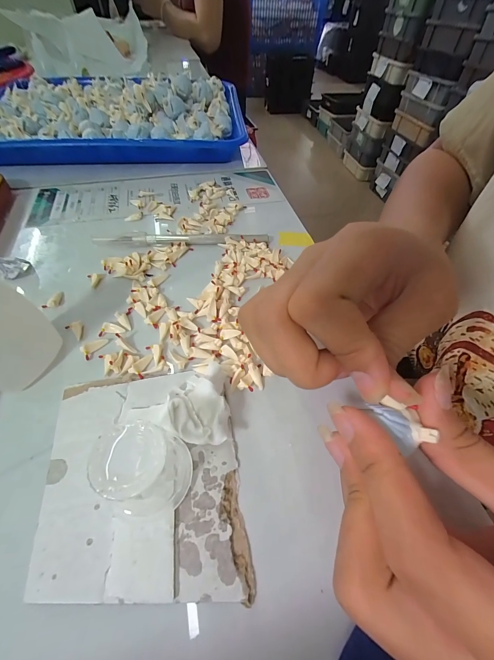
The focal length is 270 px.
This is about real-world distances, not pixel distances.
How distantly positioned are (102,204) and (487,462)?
1.104ft

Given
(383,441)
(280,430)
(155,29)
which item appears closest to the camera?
(383,441)

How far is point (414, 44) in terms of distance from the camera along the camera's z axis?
52.53 inches

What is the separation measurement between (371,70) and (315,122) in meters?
0.788

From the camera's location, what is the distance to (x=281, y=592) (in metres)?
0.109

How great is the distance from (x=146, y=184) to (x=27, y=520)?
0.984 feet

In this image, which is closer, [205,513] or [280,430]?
[205,513]

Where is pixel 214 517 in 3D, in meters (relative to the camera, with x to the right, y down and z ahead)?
(-0.015, 0.084, 0.121)

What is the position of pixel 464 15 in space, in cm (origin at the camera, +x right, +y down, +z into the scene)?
(88.5, -127.6, 109.6)

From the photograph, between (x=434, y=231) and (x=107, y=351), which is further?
(x=434, y=231)

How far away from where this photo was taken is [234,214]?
0.266 meters

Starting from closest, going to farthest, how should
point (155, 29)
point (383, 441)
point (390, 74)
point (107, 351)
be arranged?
point (383, 441) < point (107, 351) < point (155, 29) < point (390, 74)

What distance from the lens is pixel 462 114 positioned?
0.774 ft

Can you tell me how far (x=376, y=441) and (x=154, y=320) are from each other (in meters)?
0.151

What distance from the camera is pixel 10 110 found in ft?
1.062

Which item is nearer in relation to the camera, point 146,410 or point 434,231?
point 146,410

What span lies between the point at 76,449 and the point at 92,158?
0.315m

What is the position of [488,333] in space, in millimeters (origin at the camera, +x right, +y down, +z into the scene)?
(167, 3, 186)

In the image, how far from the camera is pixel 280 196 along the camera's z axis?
293mm

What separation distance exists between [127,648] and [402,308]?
168 mm

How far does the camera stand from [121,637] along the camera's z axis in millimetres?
101

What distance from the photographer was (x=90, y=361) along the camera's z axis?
0.168m

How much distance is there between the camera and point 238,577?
10.9 centimetres
